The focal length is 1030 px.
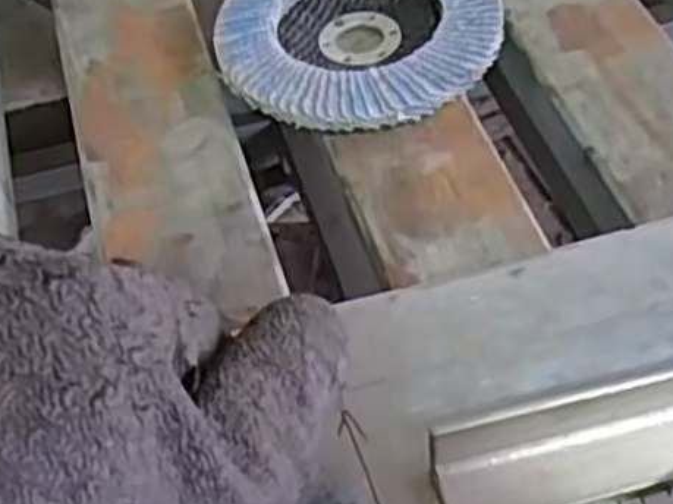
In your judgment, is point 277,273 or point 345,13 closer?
point 277,273

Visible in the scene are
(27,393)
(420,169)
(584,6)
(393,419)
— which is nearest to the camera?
(27,393)

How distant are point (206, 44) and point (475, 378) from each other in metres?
0.165

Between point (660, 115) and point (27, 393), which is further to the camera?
point (660, 115)

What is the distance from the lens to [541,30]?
357 mm

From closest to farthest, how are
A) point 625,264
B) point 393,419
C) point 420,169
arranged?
point 393,419 → point 625,264 → point 420,169

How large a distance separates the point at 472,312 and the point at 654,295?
0.162 feet

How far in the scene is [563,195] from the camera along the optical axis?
30.8cm

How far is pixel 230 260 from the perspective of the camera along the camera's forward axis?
0.976 ft

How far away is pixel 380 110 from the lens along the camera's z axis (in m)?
0.322

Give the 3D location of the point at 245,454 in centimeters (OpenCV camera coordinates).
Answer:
(-1.7, 3.7, 18.8)

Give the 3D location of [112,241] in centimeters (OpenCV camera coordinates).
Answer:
(-6.5, -0.3, 30.5)

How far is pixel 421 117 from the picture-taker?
327mm

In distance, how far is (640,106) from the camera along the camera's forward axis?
0.331 metres

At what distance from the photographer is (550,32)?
356 millimetres

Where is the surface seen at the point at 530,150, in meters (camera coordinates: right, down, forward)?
(0.061, -0.032, 0.323)

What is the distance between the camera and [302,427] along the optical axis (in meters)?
0.203

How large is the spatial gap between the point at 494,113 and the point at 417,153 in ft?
0.104

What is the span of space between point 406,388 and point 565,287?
0.053 meters

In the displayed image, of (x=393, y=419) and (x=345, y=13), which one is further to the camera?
(x=345, y=13)

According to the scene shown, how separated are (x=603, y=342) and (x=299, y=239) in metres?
0.093

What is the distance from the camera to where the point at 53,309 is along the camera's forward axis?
6.86 inches

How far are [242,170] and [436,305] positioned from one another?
8.2 centimetres
